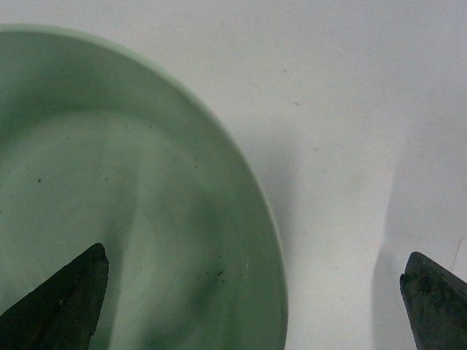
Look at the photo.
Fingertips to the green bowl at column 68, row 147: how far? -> About 71 mm
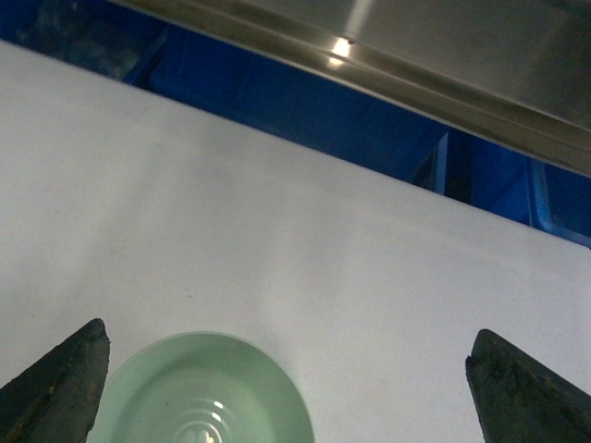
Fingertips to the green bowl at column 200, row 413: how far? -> About 182 mm
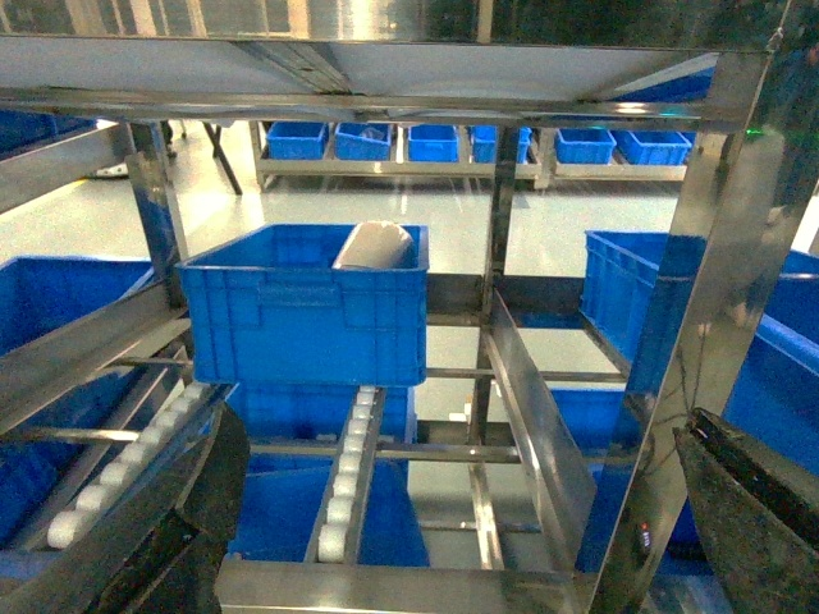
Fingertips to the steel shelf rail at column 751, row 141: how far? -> About 189 mm
